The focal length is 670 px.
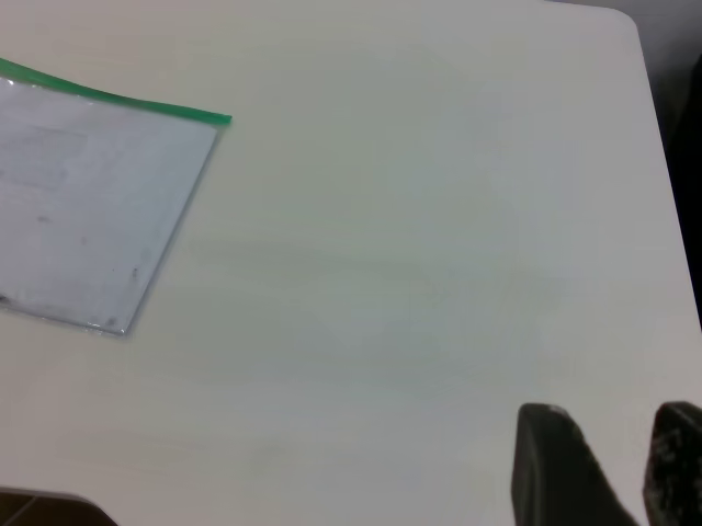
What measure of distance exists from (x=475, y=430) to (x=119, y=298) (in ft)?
0.938

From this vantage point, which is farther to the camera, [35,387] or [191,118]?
[191,118]

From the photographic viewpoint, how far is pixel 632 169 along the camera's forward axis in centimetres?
62.4

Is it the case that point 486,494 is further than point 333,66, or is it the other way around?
point 333,66

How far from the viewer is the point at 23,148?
1.945 ft

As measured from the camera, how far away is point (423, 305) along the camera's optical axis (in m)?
0.532

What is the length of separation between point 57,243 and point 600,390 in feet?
1.436

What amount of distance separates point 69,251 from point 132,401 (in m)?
0.143

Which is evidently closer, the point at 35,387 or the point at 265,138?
the point at 35,387

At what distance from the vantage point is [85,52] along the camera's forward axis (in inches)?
26.17

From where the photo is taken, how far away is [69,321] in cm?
50.6

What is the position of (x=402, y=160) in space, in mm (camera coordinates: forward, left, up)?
(614, -52, 100)

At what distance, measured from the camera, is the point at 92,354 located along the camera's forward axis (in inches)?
19.44

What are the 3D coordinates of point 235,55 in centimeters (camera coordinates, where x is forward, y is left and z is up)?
(67.6, 11.1, 21.5)

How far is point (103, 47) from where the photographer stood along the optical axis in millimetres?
670

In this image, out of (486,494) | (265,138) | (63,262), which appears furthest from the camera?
(265,138)

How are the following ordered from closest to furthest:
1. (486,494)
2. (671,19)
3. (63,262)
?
(486,494) → (63,262) → (671,19)

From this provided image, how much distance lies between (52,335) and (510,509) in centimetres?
35.0

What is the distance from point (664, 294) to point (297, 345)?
0.303m

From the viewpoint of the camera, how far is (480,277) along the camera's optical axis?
54.9 cm

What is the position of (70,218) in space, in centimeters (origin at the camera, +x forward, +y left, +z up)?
(55.6, 22.7, 4.2)

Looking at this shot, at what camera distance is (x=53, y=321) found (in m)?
0.506

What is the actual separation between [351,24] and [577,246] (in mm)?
338
